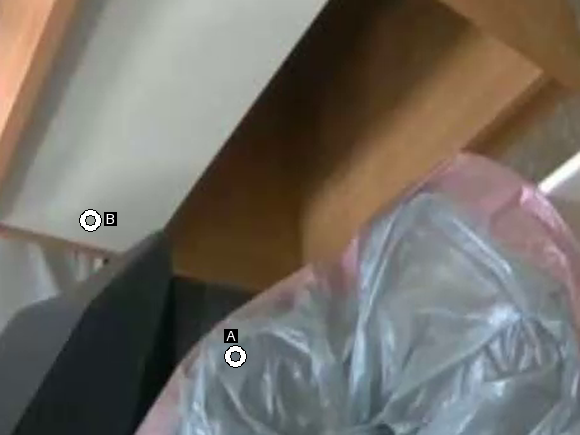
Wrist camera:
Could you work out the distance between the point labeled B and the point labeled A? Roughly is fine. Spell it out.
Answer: thirty-one centimetres
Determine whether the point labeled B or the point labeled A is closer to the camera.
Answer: the point labeled A
